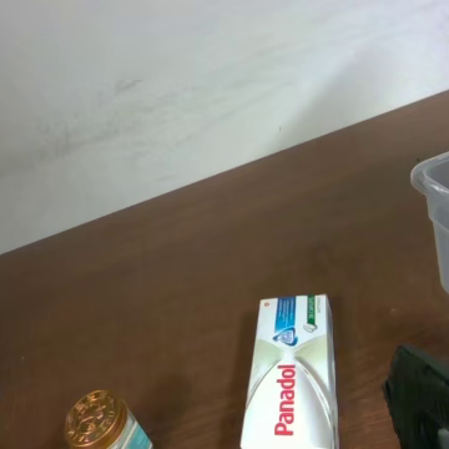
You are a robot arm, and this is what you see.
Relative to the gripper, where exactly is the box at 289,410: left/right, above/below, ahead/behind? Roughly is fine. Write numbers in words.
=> Six centimetres right, thirteen centimetres down, nine centimetres forward.
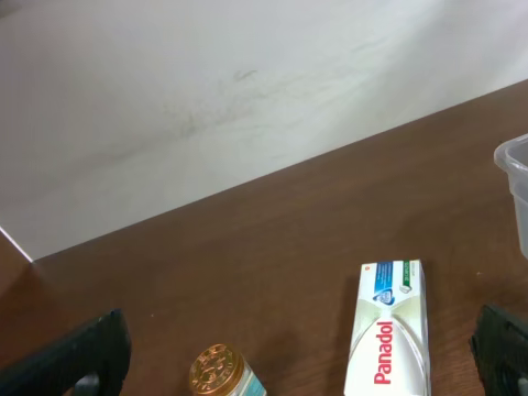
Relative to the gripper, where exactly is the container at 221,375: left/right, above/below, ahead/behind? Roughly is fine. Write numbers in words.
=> Five centimetres left, thirteen centimetres down, eight centimetres forward.
